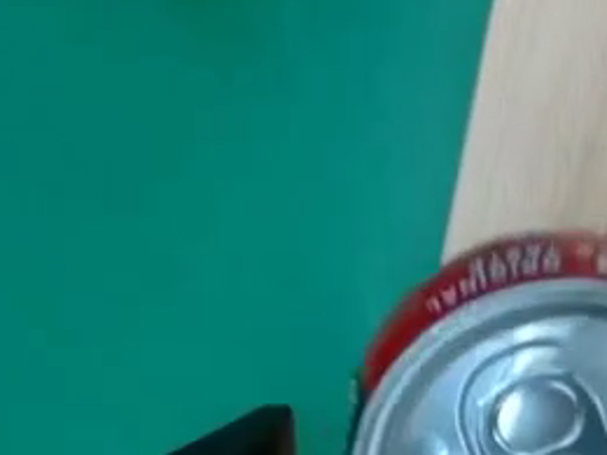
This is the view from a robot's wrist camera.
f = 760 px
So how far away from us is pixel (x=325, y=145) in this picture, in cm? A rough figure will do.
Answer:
Measured from the camera, pixel (x=325, y=145) is 26 cm away.
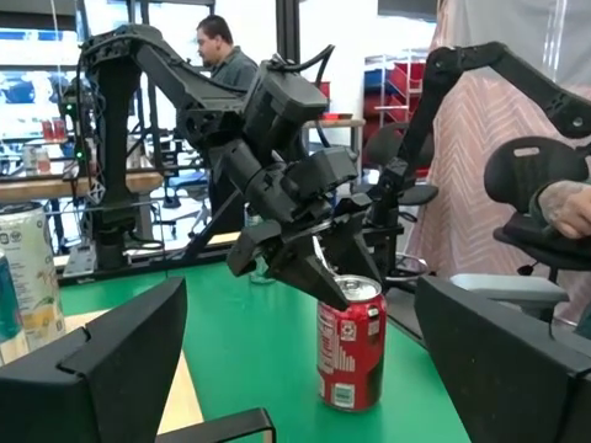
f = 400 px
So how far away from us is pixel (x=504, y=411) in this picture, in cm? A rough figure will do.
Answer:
Measured from the camera, pixel (x=504, y=411) is 8 cm away.
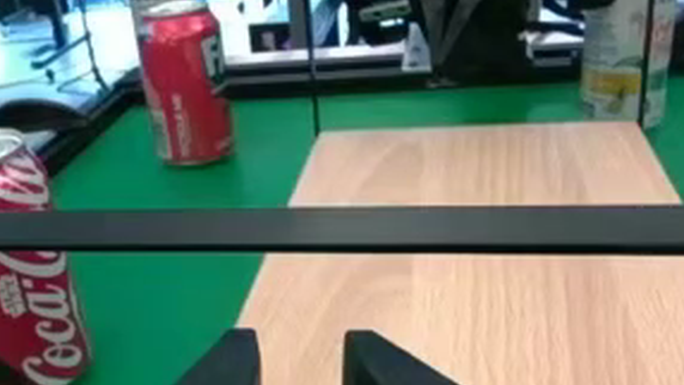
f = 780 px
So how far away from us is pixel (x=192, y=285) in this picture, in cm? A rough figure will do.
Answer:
Measured from the camera, pixel (x=192, y=285) is 44 cm away.
